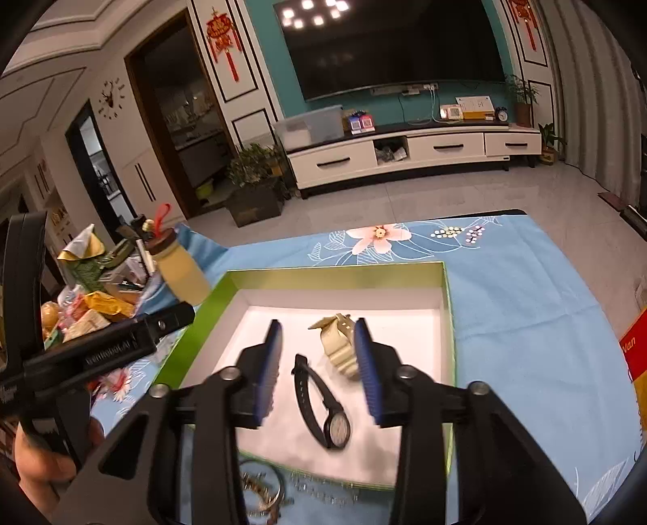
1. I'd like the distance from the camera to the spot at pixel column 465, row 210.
Roughly 1.22 metres.
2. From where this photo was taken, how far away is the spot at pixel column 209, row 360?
Roughly 0.28 metres.
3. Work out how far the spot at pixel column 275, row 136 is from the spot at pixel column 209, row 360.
Roughly 1.97 metres.
